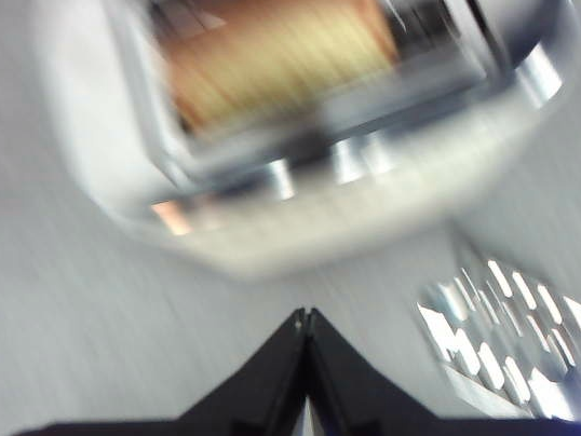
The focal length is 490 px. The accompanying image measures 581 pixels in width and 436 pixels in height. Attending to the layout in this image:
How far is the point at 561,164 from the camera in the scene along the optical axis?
0.38m

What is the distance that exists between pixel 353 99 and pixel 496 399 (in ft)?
0.84

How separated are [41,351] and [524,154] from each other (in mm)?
426

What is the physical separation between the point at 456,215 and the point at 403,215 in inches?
2.70

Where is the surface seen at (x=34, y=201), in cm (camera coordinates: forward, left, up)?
(45.3, 23.1, 1.5)

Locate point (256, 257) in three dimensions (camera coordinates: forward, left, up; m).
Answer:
(0.325, 0.022, -0.026)

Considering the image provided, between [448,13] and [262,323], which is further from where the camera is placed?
[262,323]

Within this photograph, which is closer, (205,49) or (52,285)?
(205,49)

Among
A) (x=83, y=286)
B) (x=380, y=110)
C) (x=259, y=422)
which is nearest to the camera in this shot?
(x=259, y=422)

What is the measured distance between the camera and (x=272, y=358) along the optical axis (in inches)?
3.91

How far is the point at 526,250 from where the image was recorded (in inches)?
14.53

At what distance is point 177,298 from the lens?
408mm

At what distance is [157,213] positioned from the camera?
0.740ft

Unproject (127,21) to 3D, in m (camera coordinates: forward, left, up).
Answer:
(0.249, 0.081, 0.098)

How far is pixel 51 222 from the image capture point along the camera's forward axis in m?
0.44

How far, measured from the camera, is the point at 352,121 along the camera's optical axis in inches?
8.60

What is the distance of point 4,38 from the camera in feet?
1.64

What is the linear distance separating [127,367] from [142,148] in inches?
9.35

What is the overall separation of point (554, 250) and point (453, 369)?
0.388ft

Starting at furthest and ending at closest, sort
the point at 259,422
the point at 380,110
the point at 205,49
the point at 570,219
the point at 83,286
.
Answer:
the point at 83,286 > the point at 570,219 > the point at 205,49 > the point at 380,110 > the point at 259,422

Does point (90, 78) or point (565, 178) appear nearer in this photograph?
point (90, 78)

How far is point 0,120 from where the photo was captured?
0.48m

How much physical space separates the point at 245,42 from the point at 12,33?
0.38 metres
